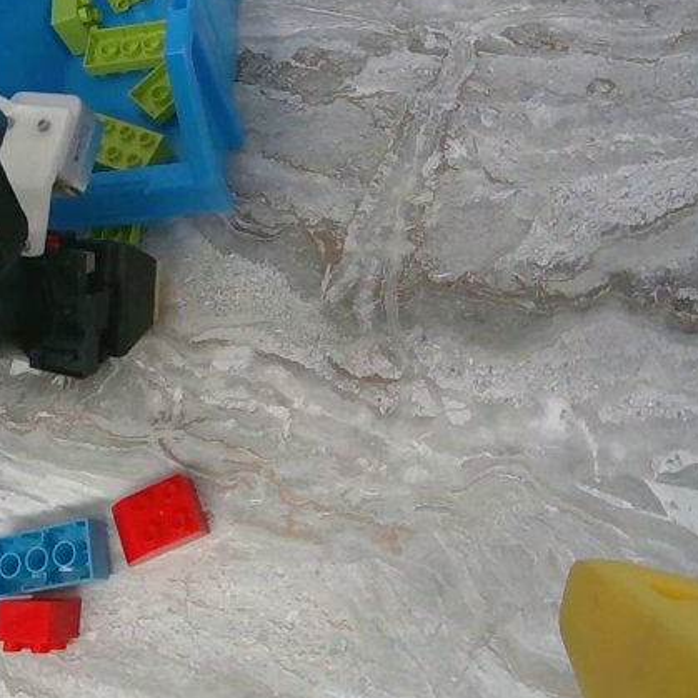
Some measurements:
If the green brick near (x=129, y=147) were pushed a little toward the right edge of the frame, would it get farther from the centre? no
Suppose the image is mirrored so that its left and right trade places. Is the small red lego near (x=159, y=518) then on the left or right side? right
